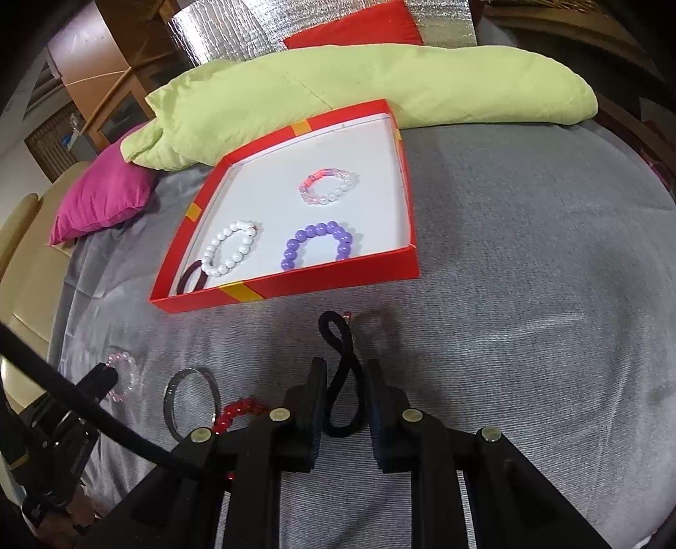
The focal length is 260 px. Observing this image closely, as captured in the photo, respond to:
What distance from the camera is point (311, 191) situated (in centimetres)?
23.8

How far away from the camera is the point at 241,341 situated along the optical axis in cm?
18.1

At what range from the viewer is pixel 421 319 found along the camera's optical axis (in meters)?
0.15

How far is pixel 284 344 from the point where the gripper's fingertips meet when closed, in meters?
0.06

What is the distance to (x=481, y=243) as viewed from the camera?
0.526 ft

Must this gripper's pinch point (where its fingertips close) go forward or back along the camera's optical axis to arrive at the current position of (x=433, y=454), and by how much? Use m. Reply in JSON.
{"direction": "back", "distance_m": 0.072}

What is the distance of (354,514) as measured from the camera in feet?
0.34

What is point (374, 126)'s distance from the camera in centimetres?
27.5

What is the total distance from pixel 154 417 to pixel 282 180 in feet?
0.92

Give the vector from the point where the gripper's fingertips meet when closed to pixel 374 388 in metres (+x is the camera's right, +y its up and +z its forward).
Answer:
(0.011, 0.003, -0.036)

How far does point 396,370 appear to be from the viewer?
0.448 ft

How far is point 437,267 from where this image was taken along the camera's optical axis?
0.16 metres

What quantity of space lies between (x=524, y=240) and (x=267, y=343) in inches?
7.80

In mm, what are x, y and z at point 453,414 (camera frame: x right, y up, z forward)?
(57, -60, 115)

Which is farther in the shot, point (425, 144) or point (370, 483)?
point (425, 144)

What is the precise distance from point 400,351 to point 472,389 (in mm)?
46

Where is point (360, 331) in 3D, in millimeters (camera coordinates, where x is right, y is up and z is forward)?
(11, -20, 155)

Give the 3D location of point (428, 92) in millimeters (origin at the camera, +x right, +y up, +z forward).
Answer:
(108, 256, 235)

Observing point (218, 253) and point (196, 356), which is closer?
point (196, 356)

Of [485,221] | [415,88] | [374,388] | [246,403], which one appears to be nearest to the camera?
[374,388]

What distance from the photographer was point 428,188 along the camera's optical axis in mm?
203

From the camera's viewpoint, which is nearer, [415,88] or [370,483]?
[370,483]

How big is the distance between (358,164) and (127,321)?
0.35 meters

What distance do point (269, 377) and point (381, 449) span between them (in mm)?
108

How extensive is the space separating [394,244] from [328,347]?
8.2 centimetres

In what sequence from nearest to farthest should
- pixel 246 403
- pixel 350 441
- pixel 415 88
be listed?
1. pixel 350 441
2. pixel 246 403
3. pixel 415 88

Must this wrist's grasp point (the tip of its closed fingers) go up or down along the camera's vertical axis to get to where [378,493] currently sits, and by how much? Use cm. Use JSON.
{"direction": "down", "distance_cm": 6.4}
